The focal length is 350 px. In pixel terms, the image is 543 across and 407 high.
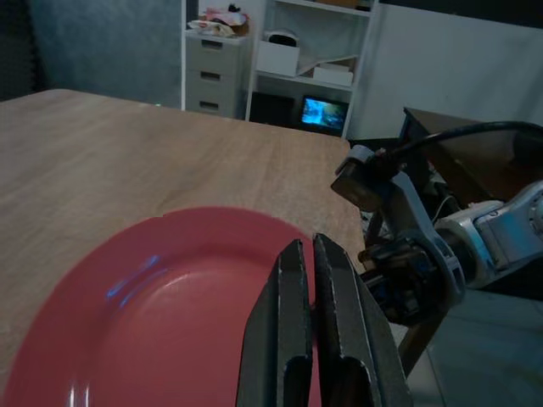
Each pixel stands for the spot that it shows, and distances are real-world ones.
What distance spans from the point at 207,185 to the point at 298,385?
0.403m

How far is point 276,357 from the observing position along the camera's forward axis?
0.066 m

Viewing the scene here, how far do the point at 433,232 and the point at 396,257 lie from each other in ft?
0.105

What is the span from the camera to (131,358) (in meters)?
0.200

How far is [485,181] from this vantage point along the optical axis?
2.159 ft

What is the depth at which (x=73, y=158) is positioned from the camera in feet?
1.529

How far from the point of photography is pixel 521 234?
9.66 inches

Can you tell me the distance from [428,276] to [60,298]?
0.736 ft

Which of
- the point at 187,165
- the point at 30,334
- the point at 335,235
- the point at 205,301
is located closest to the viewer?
the point at 30,334

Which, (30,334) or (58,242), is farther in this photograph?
(58,242)

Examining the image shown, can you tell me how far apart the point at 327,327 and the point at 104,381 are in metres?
0.172

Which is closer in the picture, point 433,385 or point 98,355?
point 98,355

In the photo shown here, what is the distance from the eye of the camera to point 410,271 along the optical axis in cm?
22.6

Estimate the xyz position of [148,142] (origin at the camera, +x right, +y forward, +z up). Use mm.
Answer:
(-200, 549, 97)

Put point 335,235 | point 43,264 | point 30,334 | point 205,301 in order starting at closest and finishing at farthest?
point 30,334, point 205,301, point 43,264, point 335,235

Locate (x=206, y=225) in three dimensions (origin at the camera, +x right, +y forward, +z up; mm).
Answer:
(-50, 251, -16)

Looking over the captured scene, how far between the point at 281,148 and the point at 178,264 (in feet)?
1.262

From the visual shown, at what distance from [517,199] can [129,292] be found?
28.0 centimetres

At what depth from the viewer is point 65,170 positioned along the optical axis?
43.8 centimetres

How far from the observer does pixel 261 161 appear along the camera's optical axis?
539mm

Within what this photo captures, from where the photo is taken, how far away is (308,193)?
467mm

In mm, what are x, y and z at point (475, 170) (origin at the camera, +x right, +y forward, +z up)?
(402, 698, 65)

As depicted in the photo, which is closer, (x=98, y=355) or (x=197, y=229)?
(x=98, y=355)
